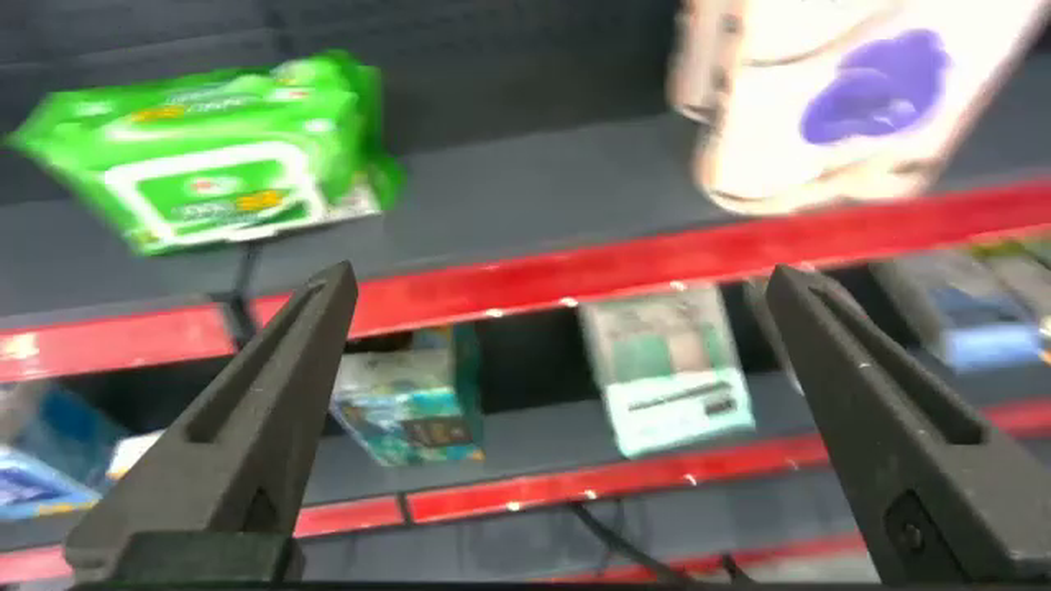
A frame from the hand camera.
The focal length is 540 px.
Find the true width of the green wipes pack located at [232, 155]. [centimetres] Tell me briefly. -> The green wipes pack located at [232, 155] is roughly 10.8 cm across.
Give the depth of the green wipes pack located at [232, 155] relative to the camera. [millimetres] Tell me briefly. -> From the lens, the green wipes pack located at [232, 155] is about 329 mm away.
